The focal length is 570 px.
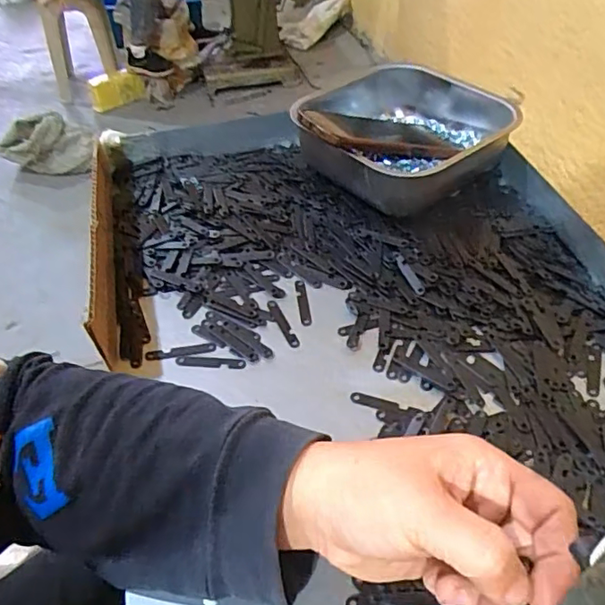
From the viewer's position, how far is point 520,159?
556 millimetres

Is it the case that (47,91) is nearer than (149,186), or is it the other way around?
(149,186)

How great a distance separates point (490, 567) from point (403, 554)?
37mm

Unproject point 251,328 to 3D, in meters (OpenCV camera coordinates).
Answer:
(-0.040, 0.020, 0.449)

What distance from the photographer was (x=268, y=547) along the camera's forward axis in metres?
0.26

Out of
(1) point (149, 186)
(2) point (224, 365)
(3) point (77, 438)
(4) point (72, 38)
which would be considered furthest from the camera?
(4) point (72, 38)

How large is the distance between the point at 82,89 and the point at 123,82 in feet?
0.68

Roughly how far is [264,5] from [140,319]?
2.43 m

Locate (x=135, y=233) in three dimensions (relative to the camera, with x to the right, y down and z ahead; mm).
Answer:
(-154, -64, 526)

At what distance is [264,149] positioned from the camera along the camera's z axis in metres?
0.63

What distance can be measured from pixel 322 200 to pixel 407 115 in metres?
0.16

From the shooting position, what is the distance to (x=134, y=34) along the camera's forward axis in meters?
2.44

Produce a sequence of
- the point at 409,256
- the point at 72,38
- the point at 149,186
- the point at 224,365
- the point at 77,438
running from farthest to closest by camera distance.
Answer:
1. the point at 72,38
2. the point at 149,186
3. the point at 409,256
4. the point at 224,365
5. the point at 77,438

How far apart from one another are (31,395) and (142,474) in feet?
0.27

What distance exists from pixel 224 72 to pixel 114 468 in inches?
99.43

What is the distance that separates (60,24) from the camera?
7.790 ft

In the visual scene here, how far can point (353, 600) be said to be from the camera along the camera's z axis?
1.005 ft

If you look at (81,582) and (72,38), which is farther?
(72,38)

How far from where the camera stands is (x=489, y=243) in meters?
0.50

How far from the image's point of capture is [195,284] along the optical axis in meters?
0.48

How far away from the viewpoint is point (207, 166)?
60.7cm

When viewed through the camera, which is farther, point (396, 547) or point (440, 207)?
point (440, 207)

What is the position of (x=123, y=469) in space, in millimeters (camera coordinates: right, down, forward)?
(-90, 84, 288)
